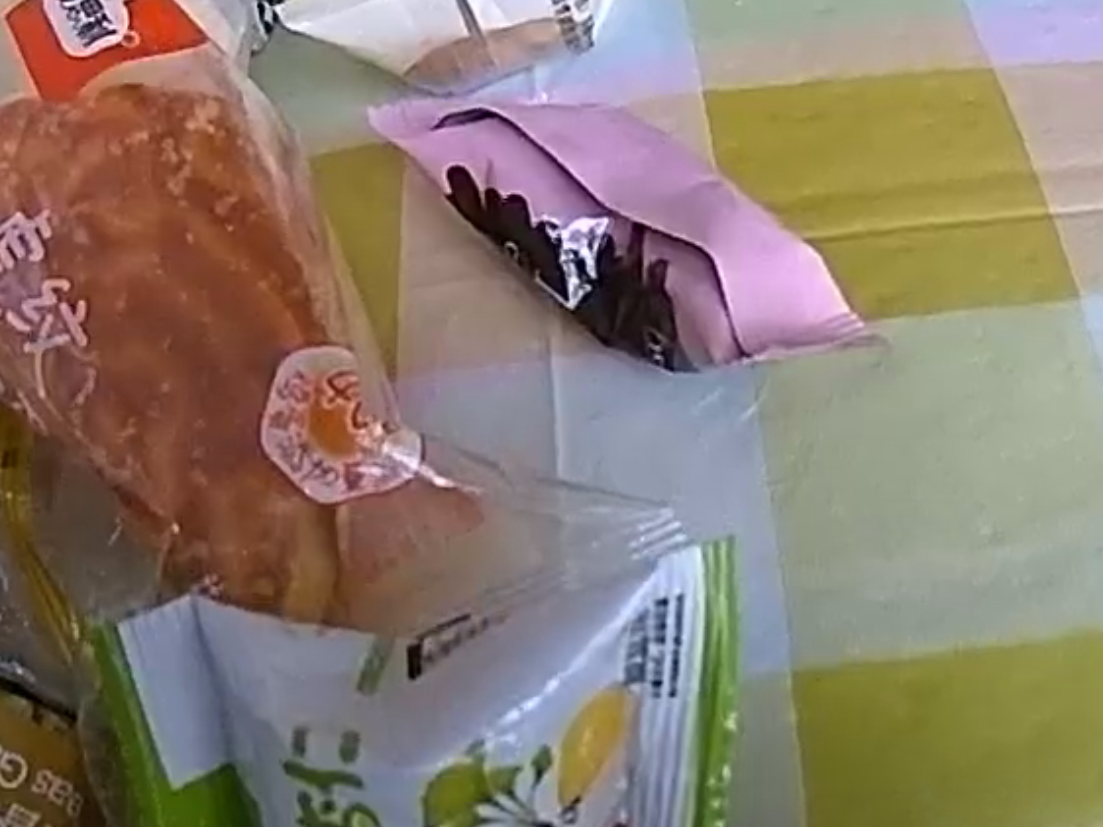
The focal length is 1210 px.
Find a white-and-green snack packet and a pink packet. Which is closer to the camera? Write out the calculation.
White-and-green snack packet: pixel (489, 794), depth ≈ 12.3 cm
Pink packet: pixel (609, 219), depth ≈ 17.6 cm
Depths: 12.3 < 17.6
Closer: white-and-green snack packet
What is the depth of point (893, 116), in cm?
20.2
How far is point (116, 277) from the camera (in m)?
0.143
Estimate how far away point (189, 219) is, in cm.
14.7
